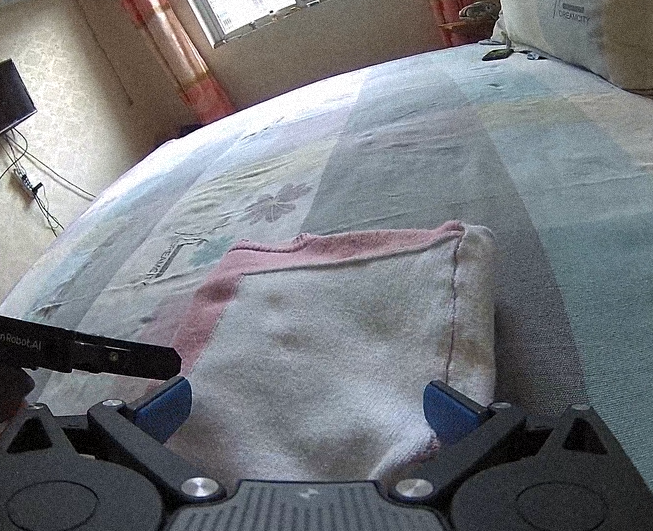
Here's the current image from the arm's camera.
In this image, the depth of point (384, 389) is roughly 6 in.
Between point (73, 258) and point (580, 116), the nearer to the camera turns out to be point (580, 116).
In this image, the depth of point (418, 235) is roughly 10 in.
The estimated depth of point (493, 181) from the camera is 14 in.
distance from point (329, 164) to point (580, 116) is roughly 15 in
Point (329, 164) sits 21 in from the camera.
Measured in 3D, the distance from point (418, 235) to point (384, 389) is 5 in.
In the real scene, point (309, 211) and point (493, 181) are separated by 8 in, point to point.
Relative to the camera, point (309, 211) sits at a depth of 17 in.
